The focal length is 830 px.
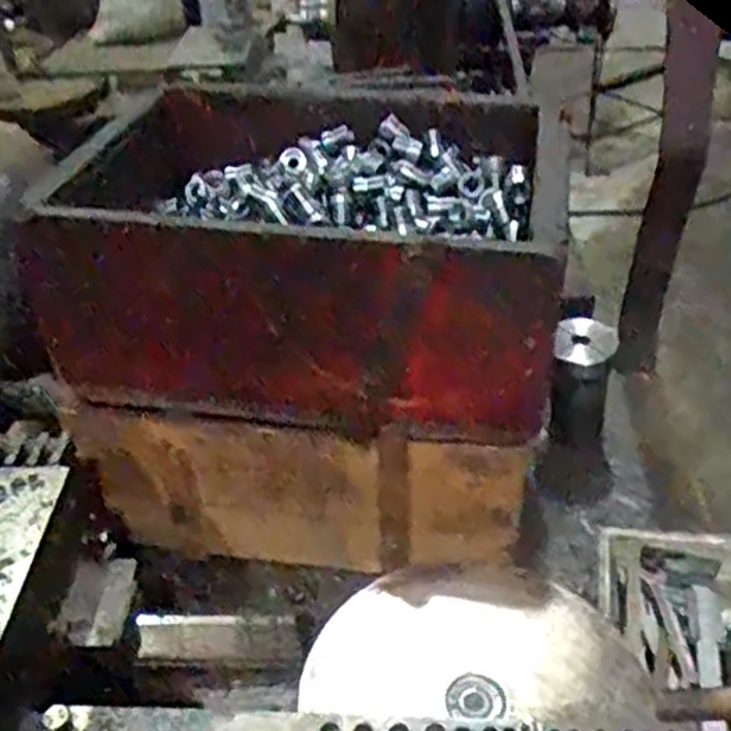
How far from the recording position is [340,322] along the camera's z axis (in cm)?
54.5

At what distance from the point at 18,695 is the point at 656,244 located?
0.697 meters

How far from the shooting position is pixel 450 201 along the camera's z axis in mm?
621

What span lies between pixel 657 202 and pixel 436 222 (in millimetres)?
334

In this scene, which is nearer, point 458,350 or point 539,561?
point 458,350

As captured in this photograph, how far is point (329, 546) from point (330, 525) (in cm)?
2.6

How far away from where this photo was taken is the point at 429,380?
560 millimetres

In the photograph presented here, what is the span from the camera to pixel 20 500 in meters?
0.505

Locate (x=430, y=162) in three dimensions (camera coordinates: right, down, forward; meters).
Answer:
(0.050, -0.157, 0.646)

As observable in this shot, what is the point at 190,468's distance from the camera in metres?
0.634

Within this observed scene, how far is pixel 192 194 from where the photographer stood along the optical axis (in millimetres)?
692

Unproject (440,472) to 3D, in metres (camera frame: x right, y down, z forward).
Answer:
(0.054, 0.077, 0.601)

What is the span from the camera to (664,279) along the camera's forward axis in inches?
34.03

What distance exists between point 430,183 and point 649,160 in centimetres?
30.0

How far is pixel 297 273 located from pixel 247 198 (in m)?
0.149

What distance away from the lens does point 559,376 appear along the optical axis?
0.762 meters

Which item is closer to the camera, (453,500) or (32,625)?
(32,625)

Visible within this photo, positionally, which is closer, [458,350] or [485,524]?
[458,350]

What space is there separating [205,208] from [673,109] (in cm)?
45.6

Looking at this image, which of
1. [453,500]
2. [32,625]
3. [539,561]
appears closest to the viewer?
[32,625]

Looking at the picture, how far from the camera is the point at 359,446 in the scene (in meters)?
0.602

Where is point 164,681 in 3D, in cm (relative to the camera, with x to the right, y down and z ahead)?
(-12.3, 19.4, 50.8)

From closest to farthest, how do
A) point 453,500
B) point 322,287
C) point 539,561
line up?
point 322,287 < point 453,500 < point 539,561
